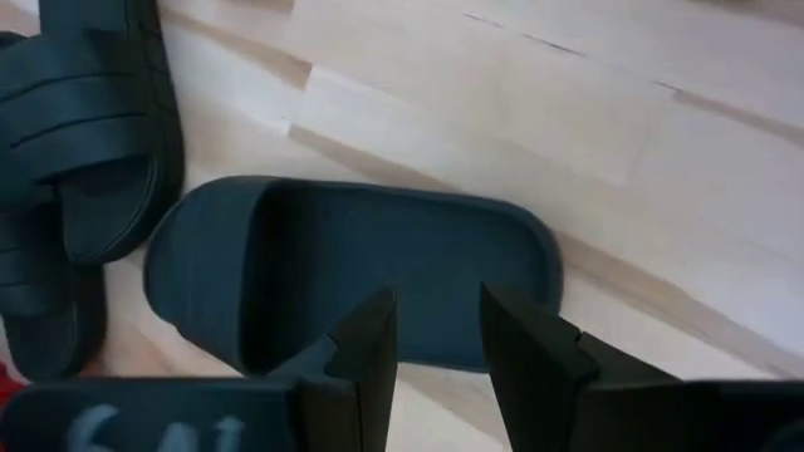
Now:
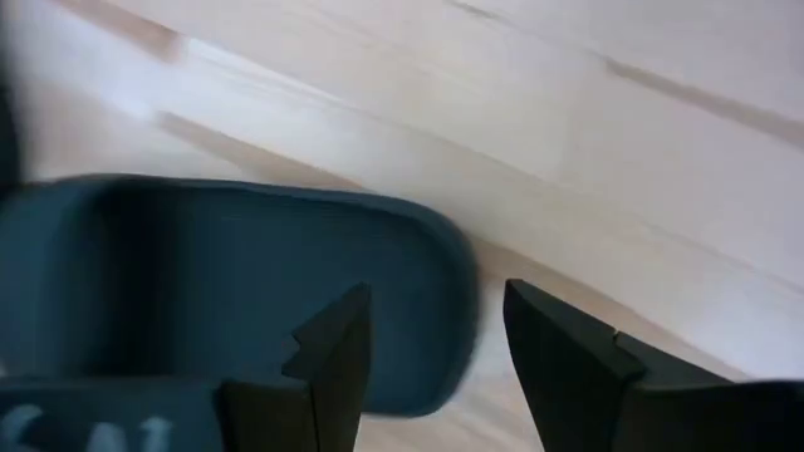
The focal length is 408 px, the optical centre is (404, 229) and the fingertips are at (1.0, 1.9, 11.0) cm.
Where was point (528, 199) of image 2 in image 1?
[603, 201]
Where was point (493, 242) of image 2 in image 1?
[572, 236]
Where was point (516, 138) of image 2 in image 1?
[594, 151]
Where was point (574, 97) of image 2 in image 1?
[646, 120]
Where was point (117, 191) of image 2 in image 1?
[273, 192]
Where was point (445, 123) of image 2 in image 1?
[532, 137]
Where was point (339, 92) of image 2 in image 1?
[442, 112]
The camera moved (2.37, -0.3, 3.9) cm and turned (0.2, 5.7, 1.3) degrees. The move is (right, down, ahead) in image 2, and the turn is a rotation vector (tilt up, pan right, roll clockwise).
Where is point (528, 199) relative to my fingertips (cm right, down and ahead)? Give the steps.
Match in image 1: (603, 201)
Lens distortion: small
With the camera's turn undone = (603, 201) rotated by (-0.2, -5.7, -1.3) degrees = (554, 200)
Parallax in x = 554 - 528 = 26 px
Pixels from centre = 554 - 404 = 150 px
Depth = (focal length * move right - pixels from centre * move ahead) / parallax = (408 * 2.37 - 150 * 3.9) / 26 = (966.96 - 585) / 26 = 381.96 / 26 = 14.7 cm
Right of the camera = (x - centre x) * depth / focal length = (528 - 404) * 14.7 / 408 = 4.5 cm
Down from the camera = (y - centre y) * depth / focal length = (199 - 229) * 14.7 / 408 = -1.1 cm
From the fingertips = (right, down, depth) - fingertips = (4.5, -1.1, 14.7) - (1.0, 1.9, 11.0) = (3.5, -3.0, 3.7) cm
Between the fingers? no
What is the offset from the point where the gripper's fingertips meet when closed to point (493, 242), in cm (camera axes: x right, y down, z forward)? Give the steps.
Match in image 1: (572, 236)
Lens distortion: small
With the camera's turn undone = (572, 236) rotated by (-0.2, -5.7, -1.3) degrees = (526, 234)
Parallax in x = 526 - 493 = 33 px
Pixels from centre = 526 - 404 = 122 px
Depth = (focal length * move right - pixels from centre * move ahead) / parallax = (408 * 2.37 - 122 * 3.9) / 33 = (966.96 - 475.8) / 33 = 491.16 / 33 = 14.9 cm
Right of the camera = (x - centre x) * depth / focal length = (493 - 404) * 14.9 / 408 = 3.3 cm
Down from the camera = (y - centre y) * depth / focal length = (242 - 229) * 14.9 / 408 = 0.5 cm
From the fingertips = (right, down, depth) - fingertips = (3.3, 0.5, 14.9) - (1.0, 1.9, 11.0) = (2.3, -1.4, 3.9) cm
Between the fingers? no
